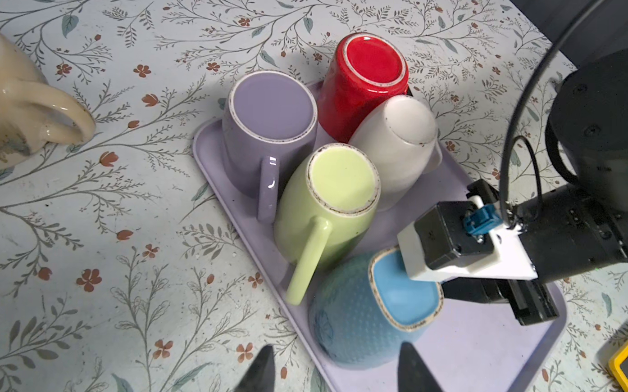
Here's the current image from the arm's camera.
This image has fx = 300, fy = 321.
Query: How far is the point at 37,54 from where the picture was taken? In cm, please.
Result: 33.1 centimetres
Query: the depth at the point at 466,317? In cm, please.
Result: 30.4 centimetres
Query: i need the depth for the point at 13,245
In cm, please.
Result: 25.9 centimetres
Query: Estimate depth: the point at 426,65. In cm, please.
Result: 46.1 centimetres
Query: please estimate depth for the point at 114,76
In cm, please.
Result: 33.9 centimetres
